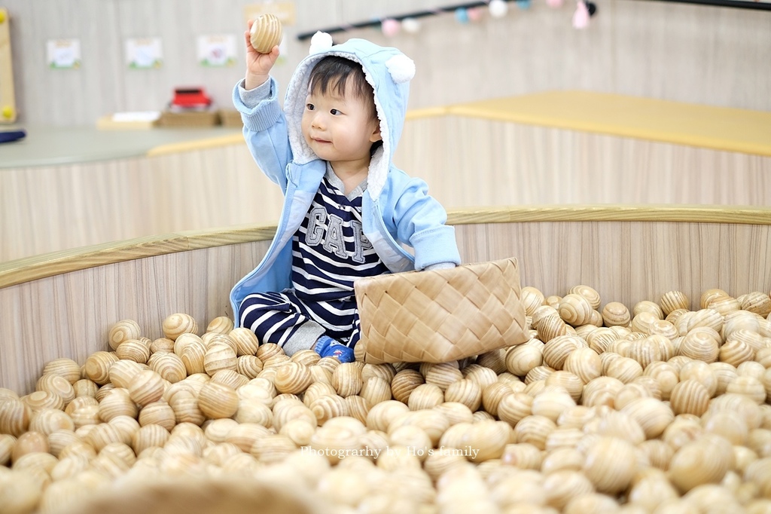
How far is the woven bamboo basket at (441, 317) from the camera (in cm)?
106.4
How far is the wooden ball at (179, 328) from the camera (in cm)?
125.1
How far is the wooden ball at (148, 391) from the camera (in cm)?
102.0
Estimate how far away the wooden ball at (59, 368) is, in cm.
110.8
